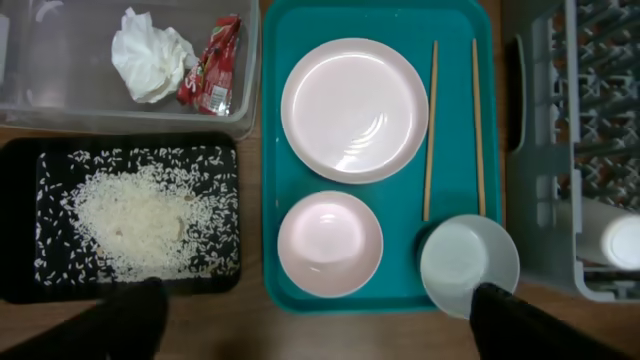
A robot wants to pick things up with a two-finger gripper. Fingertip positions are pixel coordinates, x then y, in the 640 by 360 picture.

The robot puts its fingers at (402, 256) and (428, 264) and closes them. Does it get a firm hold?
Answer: Yes

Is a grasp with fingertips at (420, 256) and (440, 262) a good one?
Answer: No

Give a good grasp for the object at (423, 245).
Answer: [[407, 244], [428, 249]]

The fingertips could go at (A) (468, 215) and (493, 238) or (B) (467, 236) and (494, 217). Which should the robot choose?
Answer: B

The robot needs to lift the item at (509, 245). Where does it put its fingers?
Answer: [[475, 249], [499, 216]]

